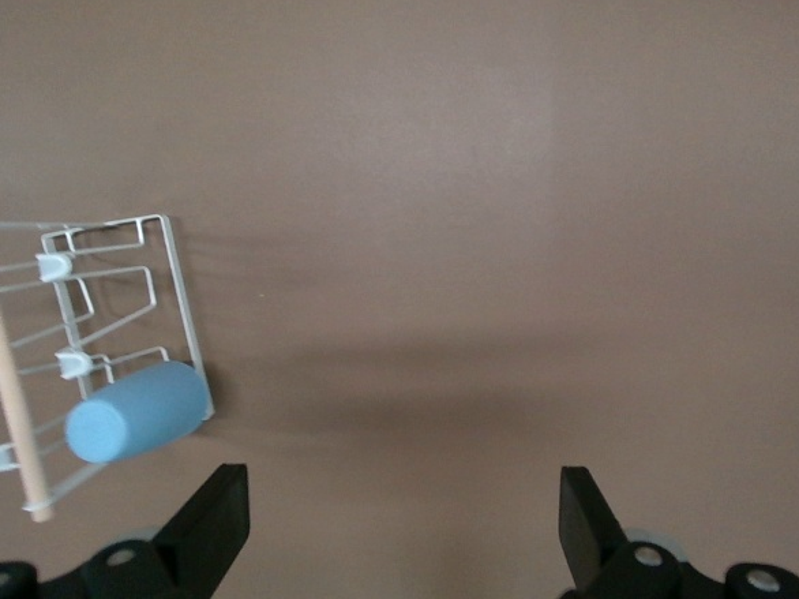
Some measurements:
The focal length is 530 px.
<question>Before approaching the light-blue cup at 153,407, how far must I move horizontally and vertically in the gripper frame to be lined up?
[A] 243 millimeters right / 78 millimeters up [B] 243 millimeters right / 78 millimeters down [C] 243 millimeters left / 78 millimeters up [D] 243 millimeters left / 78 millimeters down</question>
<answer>[D]</answer>
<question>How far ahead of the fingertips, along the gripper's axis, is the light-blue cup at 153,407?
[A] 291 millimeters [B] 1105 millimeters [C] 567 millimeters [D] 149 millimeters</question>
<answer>[A]</answer>
